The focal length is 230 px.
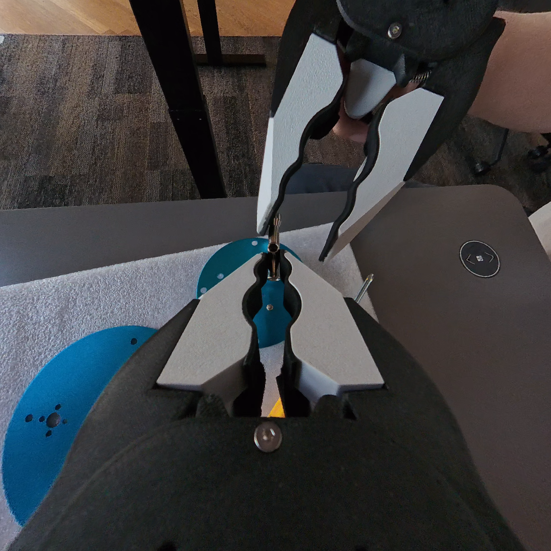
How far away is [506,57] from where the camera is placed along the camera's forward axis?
0.171 m

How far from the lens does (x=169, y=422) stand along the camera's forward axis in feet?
0.185

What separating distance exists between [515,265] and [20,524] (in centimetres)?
38.1

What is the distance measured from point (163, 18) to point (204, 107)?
0.148 metres

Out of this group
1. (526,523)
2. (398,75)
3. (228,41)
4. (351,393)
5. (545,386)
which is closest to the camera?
(351,393)

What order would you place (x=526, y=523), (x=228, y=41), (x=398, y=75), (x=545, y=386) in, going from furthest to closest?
(x=228, y=41)
(x=545, y=386)
(x=526, y=523)
(x=398, y=75)

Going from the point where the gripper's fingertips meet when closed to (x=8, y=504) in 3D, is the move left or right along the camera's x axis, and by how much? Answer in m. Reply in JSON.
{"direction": "left", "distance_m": 0.148}

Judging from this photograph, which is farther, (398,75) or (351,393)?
(398,75)

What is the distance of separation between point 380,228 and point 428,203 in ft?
0.187

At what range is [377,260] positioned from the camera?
19.4 cm

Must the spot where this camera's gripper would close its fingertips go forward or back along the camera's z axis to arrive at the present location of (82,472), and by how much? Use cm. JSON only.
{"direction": "back", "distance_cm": 10.4}

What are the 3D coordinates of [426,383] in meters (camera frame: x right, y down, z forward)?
(0.042, 0.030, 0.064)

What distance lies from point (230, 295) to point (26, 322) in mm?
169

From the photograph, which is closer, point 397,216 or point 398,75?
point 398,75

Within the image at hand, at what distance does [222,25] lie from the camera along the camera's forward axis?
142.6cm

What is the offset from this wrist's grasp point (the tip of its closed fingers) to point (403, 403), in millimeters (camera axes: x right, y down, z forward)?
(34, 47, -93)

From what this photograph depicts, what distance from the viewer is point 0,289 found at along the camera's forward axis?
168 millimetres

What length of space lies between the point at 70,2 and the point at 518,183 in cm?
276.0

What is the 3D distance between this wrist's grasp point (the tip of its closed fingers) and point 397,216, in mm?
129

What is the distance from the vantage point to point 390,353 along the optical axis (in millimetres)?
73

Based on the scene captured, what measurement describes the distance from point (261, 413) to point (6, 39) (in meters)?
2.305

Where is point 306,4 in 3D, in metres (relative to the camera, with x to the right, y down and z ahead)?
(0.015, -0.130, 0.111)

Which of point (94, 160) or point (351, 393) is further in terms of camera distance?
point (94, 160)

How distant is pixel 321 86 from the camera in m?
0.119

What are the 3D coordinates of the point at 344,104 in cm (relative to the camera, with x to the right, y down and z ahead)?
(4.7, -11.6, 15.7)

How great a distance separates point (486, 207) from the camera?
0.218 metres

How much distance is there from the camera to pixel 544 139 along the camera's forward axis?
1283 millimetres
